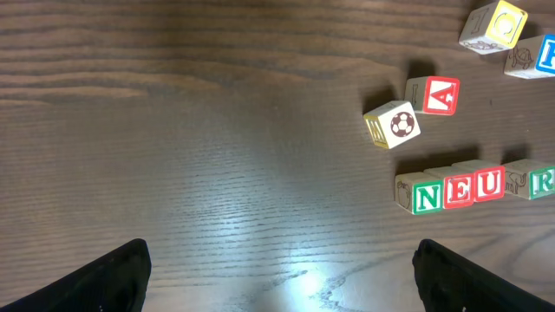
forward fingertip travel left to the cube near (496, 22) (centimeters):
18.1
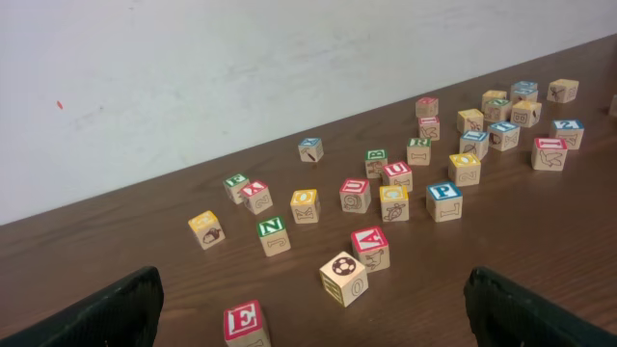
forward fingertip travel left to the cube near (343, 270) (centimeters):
14.0
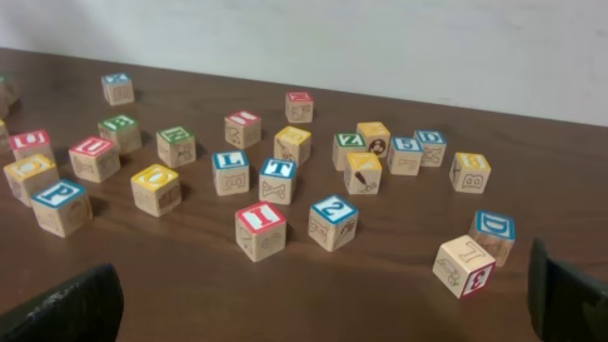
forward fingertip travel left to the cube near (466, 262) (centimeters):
16.6
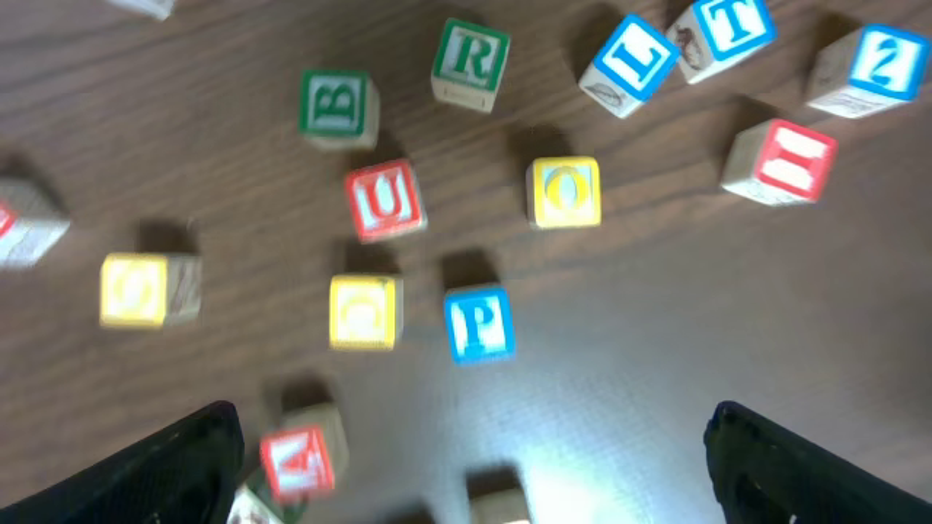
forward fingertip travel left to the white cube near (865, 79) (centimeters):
15.8
